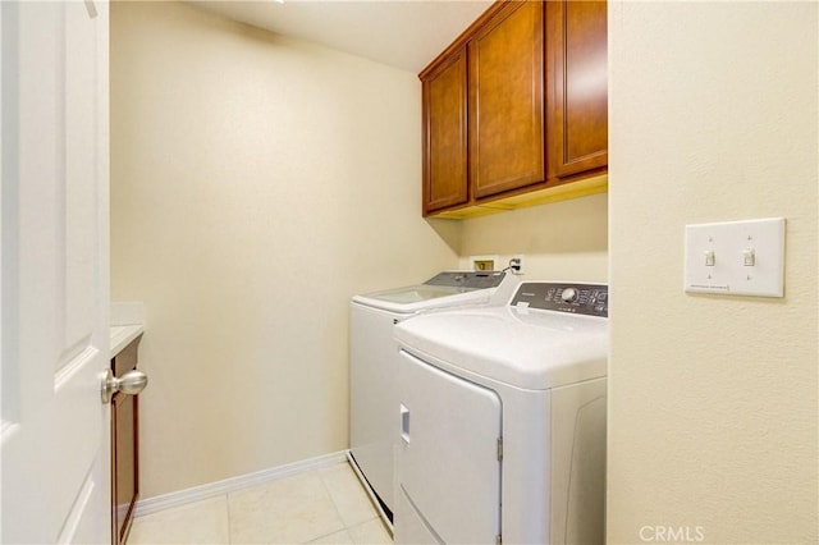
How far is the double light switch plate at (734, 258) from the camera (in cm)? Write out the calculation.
Endpoints: (683, 258), (784, 258)
True size ≈ 15.5 cm
Apparent size = 784 - 683 = 101 px
Focal length ≈ 340 px
Depth = focal length * true size / apparent size = 340 * 15.5 / 101 = 52.2 cm
